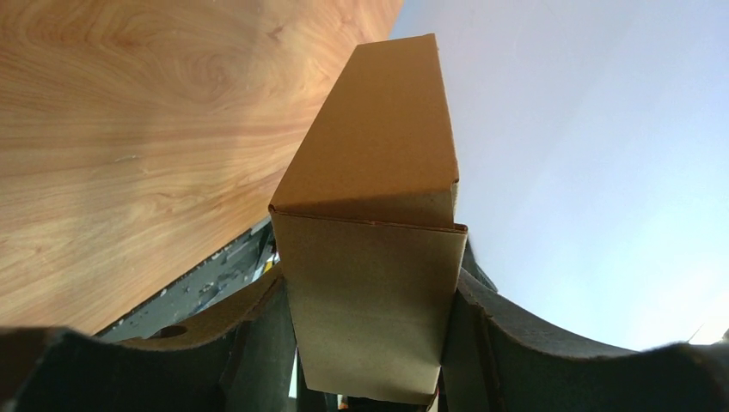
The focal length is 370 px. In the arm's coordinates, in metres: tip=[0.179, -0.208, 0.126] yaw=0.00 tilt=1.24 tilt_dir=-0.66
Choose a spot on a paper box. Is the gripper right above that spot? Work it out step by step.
Paper box: at (370, 239)
Spot straight below the gripper: (95, 130)
Error right in the image ≈ 0.006 m
Error up in the image ≈ 0.056 m (measured in the arm's xy plane; from this camera angle, the point appears below the landing spot)
Image right, in the arm's axes = (cos(yaw), sin(yaw)) = (cos(0.00), sin(0.00)) = (1.000, 0.000)
Image up, in the arm's axes = (-sin(yaw), cos(yaw)) = (0.000, 1.000)
Move = error right × image right + error up × image up = 0.006 × (1.000, 0.000) + 0.056 × (0.000, 1.000) = (0.006, 0.056) m
New position = tip + move = (0.179, -0.208) + (0.006, 0.056) = (0.185, -0.152) m
Distance to move = √(0.006² + 0.056²) = 0.056 m
Lined up (within 0.02 m)? 0.056 ≥ 0.02, so no
